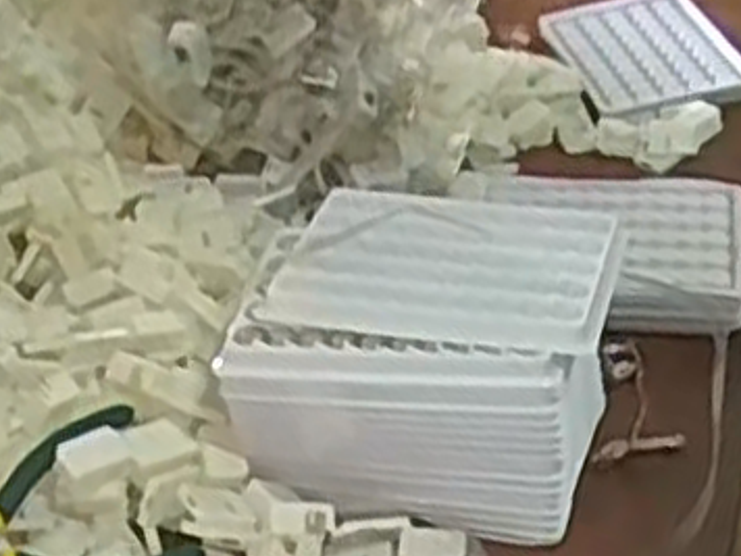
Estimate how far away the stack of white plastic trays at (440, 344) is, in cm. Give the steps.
Endpoints: (214, 369), (602, 369)
True span ≈ 15.4 cm
Span in the image = 602 - 214 = 388 px
Focal length ≈ 1410 px
Distance = focal length · true span / span in the image = 1410 · 15.4 / 388 = 56.0 cm
